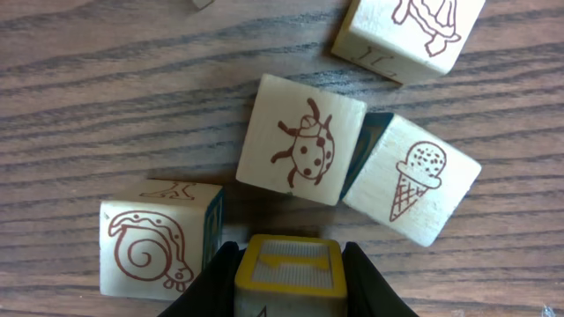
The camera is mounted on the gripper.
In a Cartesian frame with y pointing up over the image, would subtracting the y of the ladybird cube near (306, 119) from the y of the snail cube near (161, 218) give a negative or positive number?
Negative

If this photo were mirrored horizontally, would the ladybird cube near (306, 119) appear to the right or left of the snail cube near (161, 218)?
Left

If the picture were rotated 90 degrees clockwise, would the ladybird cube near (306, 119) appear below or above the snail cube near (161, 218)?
Below

